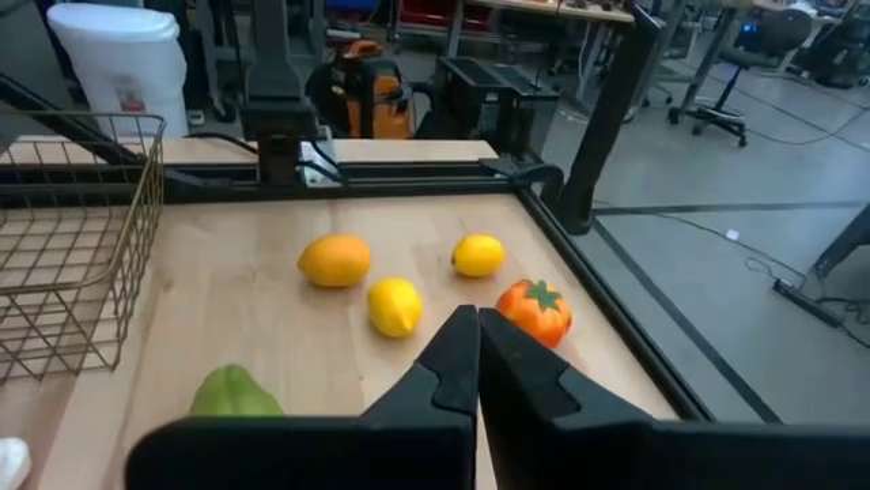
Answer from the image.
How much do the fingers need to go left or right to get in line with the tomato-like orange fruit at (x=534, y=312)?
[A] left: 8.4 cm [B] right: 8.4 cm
B
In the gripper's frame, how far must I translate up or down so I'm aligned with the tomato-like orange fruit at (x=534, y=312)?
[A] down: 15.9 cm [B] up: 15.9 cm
A
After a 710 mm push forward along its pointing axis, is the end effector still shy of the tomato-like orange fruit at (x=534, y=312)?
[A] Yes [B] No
B
